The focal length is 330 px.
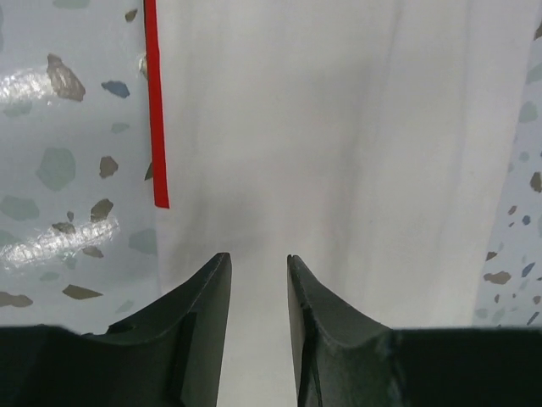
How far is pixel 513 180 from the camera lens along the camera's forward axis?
246 mm

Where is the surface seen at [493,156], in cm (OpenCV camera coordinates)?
(15.5, -3.6, 23.4)

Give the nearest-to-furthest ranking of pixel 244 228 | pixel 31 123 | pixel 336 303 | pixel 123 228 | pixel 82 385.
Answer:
1. pixel 82 385
2. pixel 336 303
3. pixel 31 123
4. pixel 123 228
5. pixel 244 228

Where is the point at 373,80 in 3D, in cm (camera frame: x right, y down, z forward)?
(5.6, -7.2, 19.0)

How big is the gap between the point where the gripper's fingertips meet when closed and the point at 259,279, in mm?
60

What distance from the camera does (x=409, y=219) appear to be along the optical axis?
0.744 ft

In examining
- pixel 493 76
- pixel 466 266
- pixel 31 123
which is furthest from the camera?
pixel 466 266

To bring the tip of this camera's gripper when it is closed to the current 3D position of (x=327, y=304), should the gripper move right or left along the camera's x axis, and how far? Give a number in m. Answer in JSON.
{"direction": "right", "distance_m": 0.022}

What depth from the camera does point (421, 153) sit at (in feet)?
0.704

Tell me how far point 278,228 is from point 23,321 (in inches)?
5.66

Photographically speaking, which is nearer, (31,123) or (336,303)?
(336,303)

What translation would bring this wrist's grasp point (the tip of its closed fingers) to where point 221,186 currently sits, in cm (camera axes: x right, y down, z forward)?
(-2.2, -3.5, 3.3)

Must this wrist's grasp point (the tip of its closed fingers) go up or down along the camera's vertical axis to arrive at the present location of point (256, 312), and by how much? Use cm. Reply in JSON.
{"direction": "down", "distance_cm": 4.3}

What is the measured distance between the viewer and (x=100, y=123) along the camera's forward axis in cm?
15.5

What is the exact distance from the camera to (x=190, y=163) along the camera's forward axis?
0.173 m

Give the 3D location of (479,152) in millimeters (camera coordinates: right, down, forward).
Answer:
(142, -38, 229)

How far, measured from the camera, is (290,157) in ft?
0.617

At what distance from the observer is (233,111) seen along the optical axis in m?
0.172

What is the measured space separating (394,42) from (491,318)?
24.7 centimetres

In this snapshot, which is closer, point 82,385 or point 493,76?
point 82,385

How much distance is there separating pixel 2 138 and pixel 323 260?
0.591 feet

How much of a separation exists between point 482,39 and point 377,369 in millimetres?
240

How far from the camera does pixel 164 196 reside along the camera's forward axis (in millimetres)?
174

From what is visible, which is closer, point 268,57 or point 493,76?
point 268,57

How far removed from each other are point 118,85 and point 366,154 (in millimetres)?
141

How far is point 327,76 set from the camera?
0.181 metres
